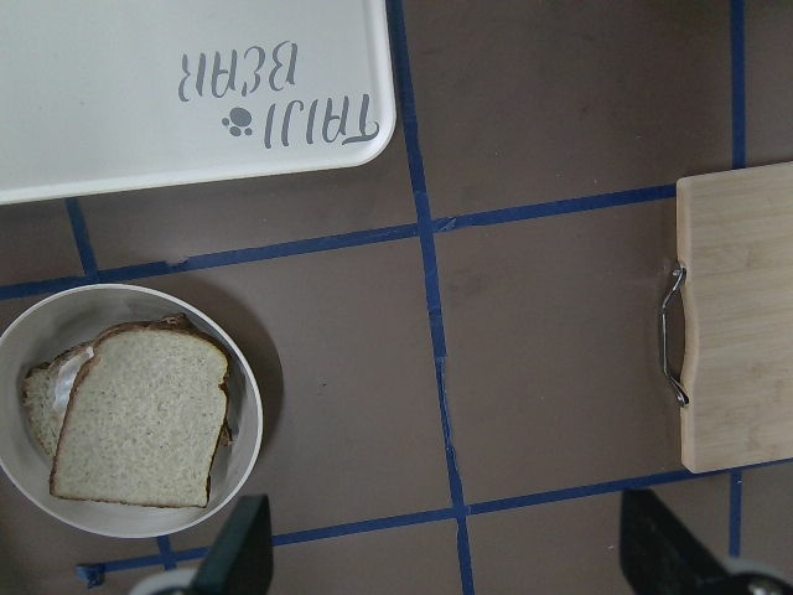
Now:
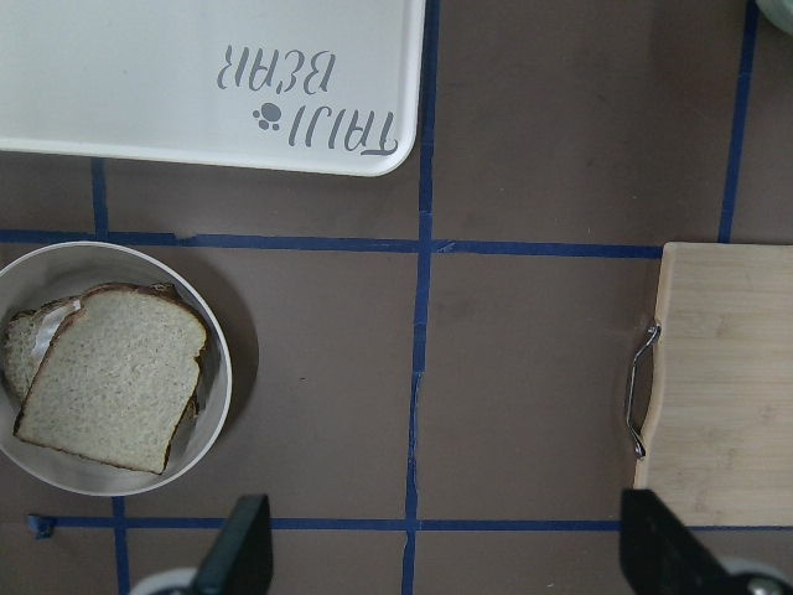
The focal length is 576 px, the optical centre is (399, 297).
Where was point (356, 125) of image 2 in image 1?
[332, 114]
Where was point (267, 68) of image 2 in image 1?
[227, 71]
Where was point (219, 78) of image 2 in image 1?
[180, 91]
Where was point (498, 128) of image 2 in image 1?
[482, 90]
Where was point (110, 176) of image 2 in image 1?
[89, 214]
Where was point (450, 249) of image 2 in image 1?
[452, 227]
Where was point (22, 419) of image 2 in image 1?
[56, 476]
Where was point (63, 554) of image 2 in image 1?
out of view
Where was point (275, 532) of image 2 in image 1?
[325, 540]
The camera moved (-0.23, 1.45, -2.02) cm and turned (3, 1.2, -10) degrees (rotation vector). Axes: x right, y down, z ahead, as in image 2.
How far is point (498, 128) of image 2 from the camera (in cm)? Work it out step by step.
Same point in image 1: (482, 90)
Lens distortion: small
Without the rotation = (482, 90) rotated by (-3, -1.2, 10) degrees = (500, 140)
Parallax in y = 140 - 128 = 12 px
Pixels from centre = 140 - 297 = -157 px
Depth = (focal length * move down - pixels from centre * move ahead) / parallax = (576 * 1.45 - (-157) * (-2.02)) / 12 = (835.2 - 317.14) / 12 = 518.06 / 12 = 43.2 cm
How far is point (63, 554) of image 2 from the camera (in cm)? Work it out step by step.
Same point in image 1: out of view, so can't triangulate
Depth ≈ 48.8 cm
